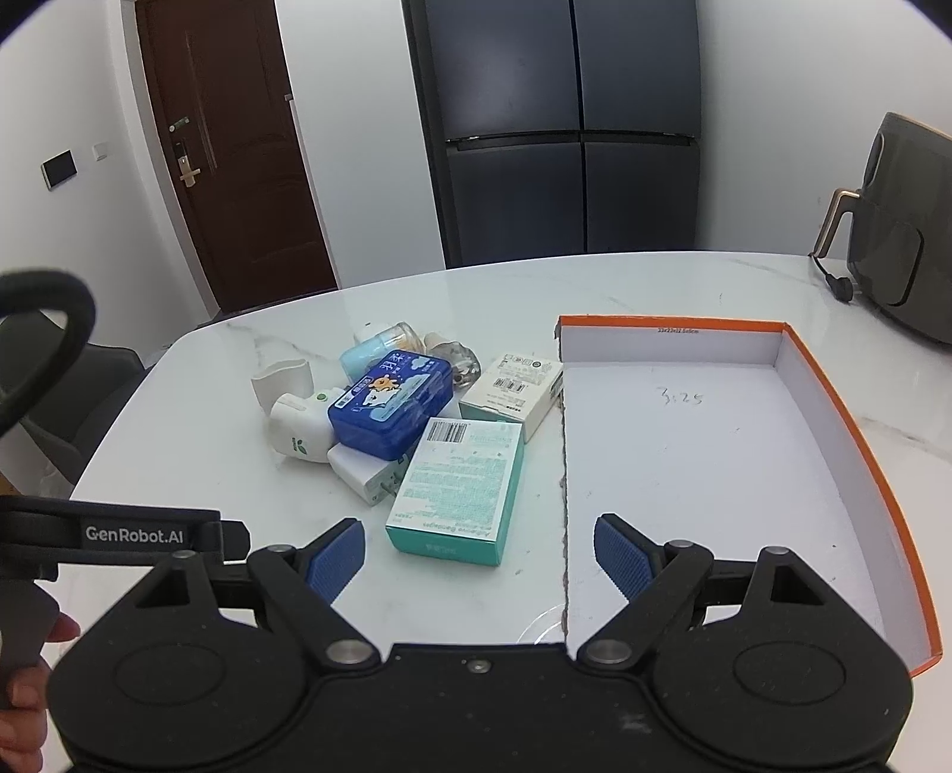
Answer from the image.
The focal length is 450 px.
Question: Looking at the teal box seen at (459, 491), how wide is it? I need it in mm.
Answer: I'd say 72 mm.

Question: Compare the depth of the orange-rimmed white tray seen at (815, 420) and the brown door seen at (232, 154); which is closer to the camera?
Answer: The orange-rimmed white tray is nearer the lens.

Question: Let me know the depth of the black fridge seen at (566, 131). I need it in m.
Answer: 1.075 m from the camera.

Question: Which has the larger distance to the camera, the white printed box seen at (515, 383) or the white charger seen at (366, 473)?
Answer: The farther one is the white printed box.

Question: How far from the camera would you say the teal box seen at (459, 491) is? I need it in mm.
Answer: About 273 mm.

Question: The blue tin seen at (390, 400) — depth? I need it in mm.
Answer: Its depth is about 307 mm.

